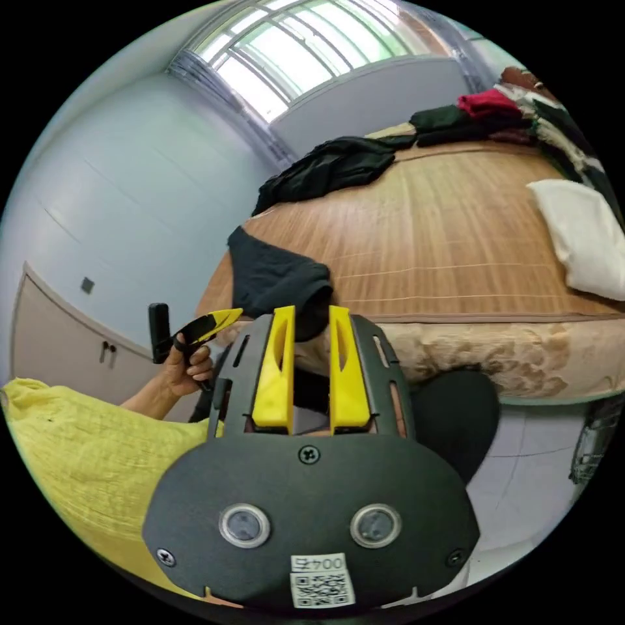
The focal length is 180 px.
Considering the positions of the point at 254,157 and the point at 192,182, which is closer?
the point at 192,182

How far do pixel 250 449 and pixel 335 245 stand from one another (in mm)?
556

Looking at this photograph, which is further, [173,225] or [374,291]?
[173,225]

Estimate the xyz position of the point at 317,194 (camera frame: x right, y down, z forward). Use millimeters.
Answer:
(13, -611, 784)

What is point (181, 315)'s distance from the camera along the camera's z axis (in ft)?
4.727

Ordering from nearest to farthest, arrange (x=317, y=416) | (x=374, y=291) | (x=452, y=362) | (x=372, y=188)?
(x=452, y=362) < (x=374, y=291) < (x=372, y=188) < (x=317, y=416)

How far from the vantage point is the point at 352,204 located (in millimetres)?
598

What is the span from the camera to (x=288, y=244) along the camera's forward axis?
0.705 meters

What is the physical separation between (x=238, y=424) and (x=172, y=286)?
1.847 metres

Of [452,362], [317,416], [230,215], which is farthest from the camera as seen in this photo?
[230,215]

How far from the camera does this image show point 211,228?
1.582m

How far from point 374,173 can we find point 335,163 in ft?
0.731

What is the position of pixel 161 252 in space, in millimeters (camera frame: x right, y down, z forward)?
(-1379, -581, 1231)

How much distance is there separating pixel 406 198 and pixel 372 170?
10.75 inches

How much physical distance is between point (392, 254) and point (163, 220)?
6.329 feet

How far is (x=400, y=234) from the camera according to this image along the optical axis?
1.327 ft

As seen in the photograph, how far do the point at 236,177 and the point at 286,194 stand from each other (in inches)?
54.79

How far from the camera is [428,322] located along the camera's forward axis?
10.90 inches

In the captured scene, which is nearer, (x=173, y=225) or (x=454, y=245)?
(x=454, y=245)

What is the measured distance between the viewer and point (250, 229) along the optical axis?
111.1cm

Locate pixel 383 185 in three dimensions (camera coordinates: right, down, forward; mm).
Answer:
(260, -498, 555)

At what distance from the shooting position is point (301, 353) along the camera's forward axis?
1.537ft

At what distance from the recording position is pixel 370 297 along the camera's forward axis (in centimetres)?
37.2
